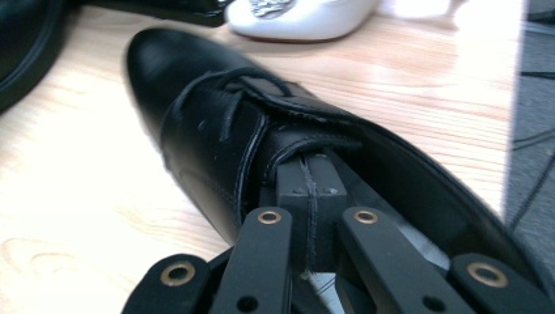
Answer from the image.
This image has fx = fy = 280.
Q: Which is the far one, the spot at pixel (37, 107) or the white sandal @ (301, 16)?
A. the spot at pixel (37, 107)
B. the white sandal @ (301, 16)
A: A
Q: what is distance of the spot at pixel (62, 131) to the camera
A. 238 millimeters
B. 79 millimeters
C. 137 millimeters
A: A
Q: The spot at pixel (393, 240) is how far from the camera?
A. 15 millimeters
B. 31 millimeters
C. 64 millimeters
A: C
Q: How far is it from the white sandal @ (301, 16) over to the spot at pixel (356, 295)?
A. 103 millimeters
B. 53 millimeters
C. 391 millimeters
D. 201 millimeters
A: D
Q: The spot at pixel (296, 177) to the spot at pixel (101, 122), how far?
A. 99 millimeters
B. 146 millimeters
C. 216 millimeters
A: C
